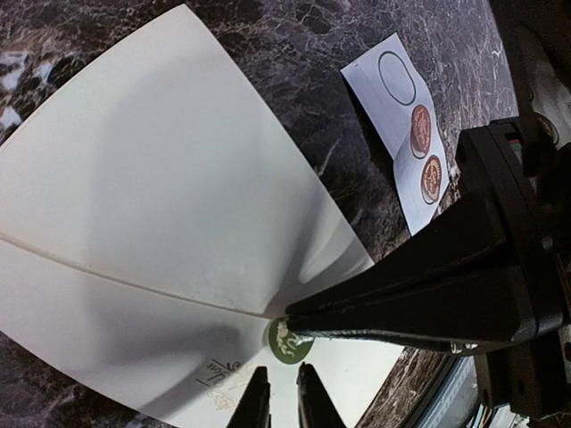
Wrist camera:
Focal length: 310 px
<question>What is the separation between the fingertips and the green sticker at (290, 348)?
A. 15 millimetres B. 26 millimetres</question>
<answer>B</answer>
